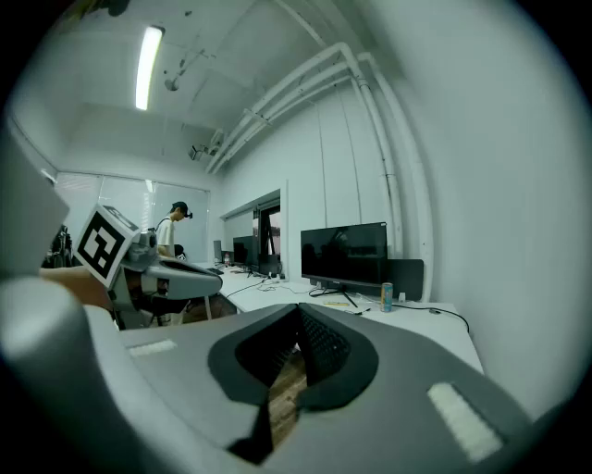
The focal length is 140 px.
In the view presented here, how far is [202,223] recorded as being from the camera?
268.5cm

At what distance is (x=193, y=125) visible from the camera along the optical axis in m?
1.976

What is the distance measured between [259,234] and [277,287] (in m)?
1.167

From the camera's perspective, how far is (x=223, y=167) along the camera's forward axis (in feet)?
9.737

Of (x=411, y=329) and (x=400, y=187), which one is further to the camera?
(x=400, y=187)

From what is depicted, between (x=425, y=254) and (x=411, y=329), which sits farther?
(x=425, y=254)

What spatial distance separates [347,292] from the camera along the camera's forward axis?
0.901 m

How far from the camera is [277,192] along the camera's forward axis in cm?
166.6

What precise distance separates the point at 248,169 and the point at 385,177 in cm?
210.0

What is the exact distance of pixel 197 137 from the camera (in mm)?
2381

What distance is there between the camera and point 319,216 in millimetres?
1224

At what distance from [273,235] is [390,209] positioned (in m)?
1.604

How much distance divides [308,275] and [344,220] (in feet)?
1.665

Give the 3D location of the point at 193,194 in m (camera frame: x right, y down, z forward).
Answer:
(-2.227, -0.848, 2.528)

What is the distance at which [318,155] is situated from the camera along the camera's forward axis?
1241mm

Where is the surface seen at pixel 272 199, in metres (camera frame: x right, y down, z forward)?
(-0.354, -0.489, 1.900)

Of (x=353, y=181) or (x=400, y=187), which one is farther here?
(x=353, y=181)
